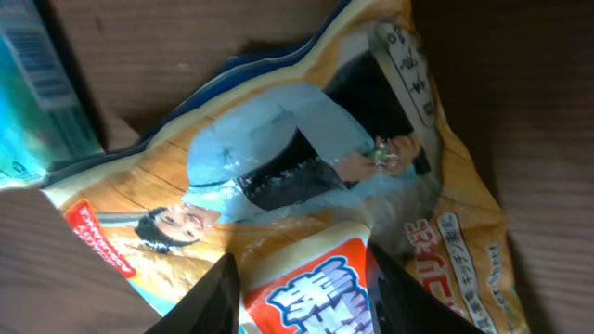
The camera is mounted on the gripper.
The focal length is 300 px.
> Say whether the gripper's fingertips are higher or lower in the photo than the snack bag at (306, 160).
lower
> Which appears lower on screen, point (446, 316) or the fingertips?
point (446, 316)
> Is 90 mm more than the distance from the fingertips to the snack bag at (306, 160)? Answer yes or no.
yes
